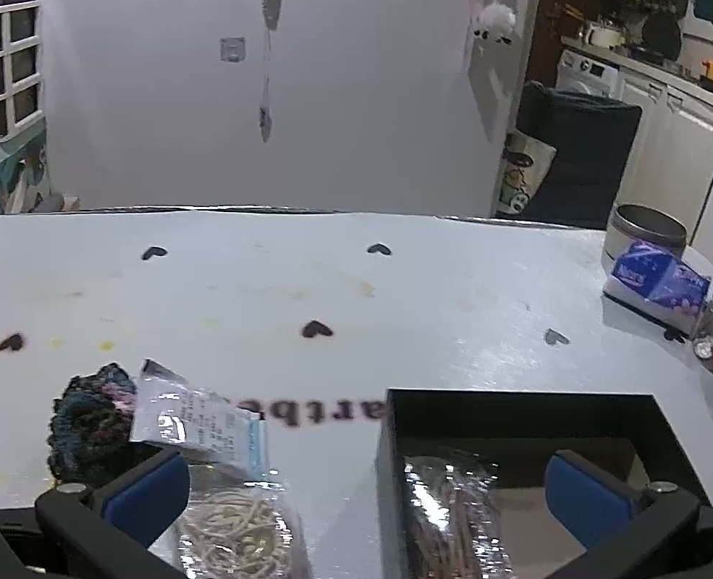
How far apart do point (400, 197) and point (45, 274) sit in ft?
3.085

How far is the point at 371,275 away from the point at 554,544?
34.2cm

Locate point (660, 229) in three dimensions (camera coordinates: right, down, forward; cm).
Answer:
(40.2, -8.7, 63.3)

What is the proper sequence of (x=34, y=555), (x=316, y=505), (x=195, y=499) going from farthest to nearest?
(x=316, y=505) > (x=195, y=499) > (x=34, y=555)

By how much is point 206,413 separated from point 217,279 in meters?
0.221

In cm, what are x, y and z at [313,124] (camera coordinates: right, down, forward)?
(-10.1, -38.5, 121.2)

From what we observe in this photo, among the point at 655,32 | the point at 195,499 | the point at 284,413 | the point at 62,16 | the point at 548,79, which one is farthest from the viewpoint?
the point at 548,79

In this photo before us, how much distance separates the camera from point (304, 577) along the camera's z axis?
27.5 cm

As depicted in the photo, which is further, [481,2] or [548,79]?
[548,79]

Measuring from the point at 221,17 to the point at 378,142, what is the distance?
47.1cm

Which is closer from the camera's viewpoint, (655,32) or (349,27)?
(349,27)

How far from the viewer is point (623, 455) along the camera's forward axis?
349 mm

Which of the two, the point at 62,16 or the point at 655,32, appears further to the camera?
the point at 655,32

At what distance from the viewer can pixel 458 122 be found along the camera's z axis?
1239 millimetres

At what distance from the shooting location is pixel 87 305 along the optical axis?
0.484m

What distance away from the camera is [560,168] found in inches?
53.46

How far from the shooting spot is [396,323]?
50.4 centimetres

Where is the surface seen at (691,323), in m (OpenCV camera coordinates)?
(0.370, 0.032, 0.513)

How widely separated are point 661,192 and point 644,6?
1423 mm

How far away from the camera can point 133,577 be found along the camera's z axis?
64 mm

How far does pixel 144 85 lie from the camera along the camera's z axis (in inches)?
44.01

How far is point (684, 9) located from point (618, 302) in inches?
109.48

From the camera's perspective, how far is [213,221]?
0.653 meters
